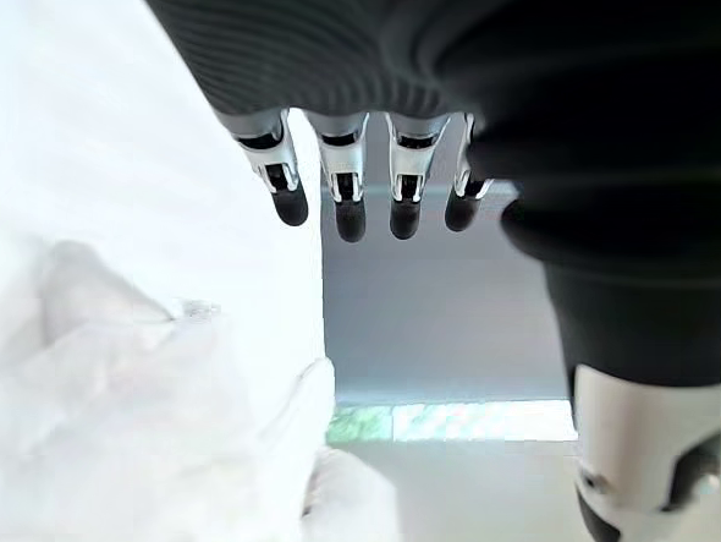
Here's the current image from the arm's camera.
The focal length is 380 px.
Query: how about the surface at (128, 113), is it farther than 77 cm from the camera
Answer yes or no.
Result: No.
Query: camera to the surface at (285, 10) distance pls
Result: Roughly 6.5 cm.
Query: Work out how far the surface at (14, 492) is from the camera's viewpoint.
Result: Roughly 20.2 cm.
Query: Report the depth value at the surface at (106, 163).
Result: Roughly 31.1 cm.
Query: Which has the lower depth value, the surface at (345, 164) or the surface at (590, 510)?
Result: The surface at (590, 510).
Query: Tell me the distance from the camera to the surface at (670, 461).
Result: Roughly 6.0 cm.
Query: Give the 3D distance separating the surface at (345, 164) and the surface at (128, 113).
Result: Roughly 27.1 cm.
